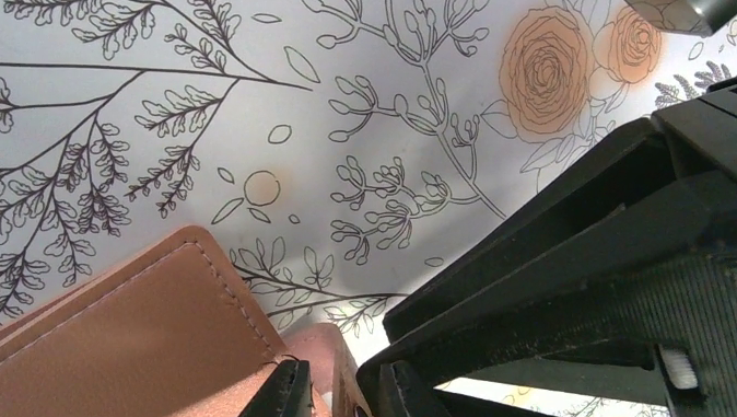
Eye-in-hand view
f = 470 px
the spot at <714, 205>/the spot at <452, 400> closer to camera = the spot at <714, 205>
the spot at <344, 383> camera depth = 12.0 cm
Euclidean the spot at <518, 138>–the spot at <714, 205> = 9.0 cm
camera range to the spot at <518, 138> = 15.0 cm
